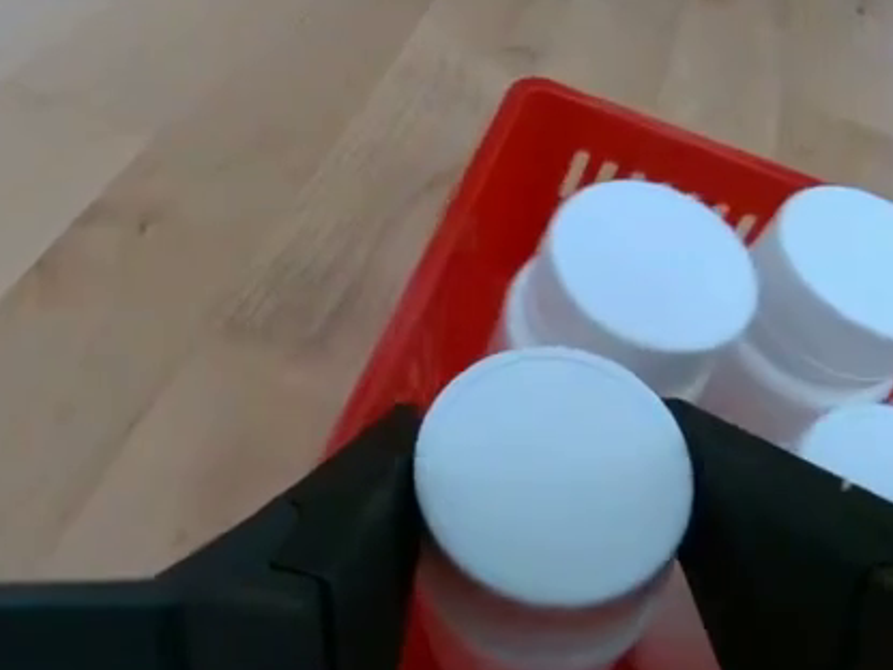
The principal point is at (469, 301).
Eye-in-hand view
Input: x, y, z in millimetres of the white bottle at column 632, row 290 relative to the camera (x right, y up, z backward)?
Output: 26, 2, -111
